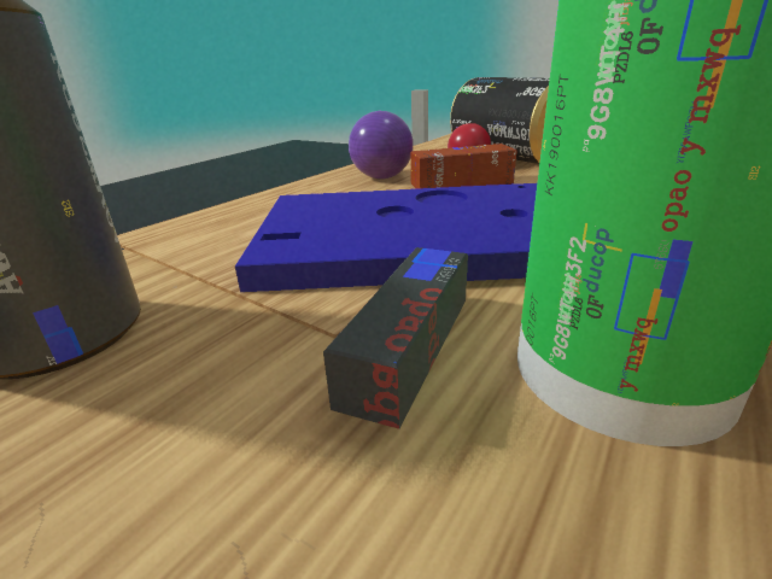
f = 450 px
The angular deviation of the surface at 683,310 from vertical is 0 deg.
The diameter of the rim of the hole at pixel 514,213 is 1.6 centimetres.
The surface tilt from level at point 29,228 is 90 deg.
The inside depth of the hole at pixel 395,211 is 0.4 centimetres.
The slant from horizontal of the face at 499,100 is 57 deg.
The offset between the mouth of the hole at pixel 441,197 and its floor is 0.3 centimetres.
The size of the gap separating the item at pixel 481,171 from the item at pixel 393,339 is 16.4 centimetres.
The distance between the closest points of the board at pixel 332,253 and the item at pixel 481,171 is 3.7 centimetres.
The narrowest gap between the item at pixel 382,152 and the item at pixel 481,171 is 0.9 centimetres.
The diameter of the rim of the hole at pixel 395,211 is 2.3 centimetres.
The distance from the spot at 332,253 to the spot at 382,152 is 17.9 centimetres.
